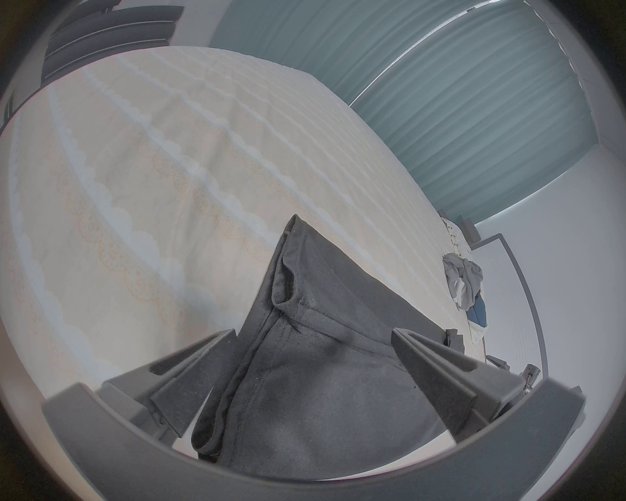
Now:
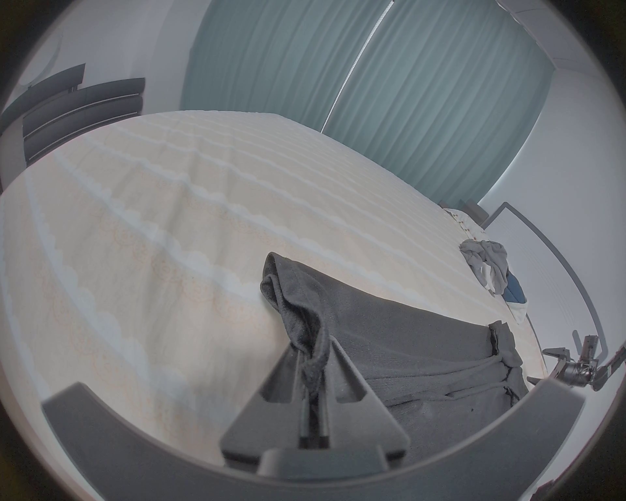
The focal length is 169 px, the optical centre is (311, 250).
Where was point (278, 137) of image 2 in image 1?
[310, 102]
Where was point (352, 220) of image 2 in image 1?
[360, 203]
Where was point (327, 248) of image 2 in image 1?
[336, 220]
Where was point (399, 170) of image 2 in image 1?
[412, 168]
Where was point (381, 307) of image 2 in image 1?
[366, 279]
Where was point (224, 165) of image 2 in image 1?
[260, 119]
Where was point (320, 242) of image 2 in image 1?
[331, 214]
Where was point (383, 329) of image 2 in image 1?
[363, 296]
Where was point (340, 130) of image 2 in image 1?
[369, 109]
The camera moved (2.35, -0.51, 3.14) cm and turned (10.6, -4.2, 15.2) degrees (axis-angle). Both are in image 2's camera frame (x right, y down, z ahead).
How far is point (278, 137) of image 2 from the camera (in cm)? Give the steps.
In image 1: (310, 102)
Lens distortion: too large to triangulate
Estimated depth ~ 44.8 cm
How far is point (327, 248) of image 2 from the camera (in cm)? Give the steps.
In image 1: (336, 220)
Lens distortion: small
With the camera's turn undone = (336, 220) rotated by (-10.6, 4.2, -15.2) degrees = (343, 244)
Shift in x = 343 - 327 = 16 px
Pixels from centre = 343 - 311 = 32 px
Depth = (focal length * move right - pixels from centre * move ahead) / shift = (169 * 2.35 - 32 * 3.14) / 16 = (397.15 - 100.48) / 16 = 296.67 / 16 = 18.5 cm
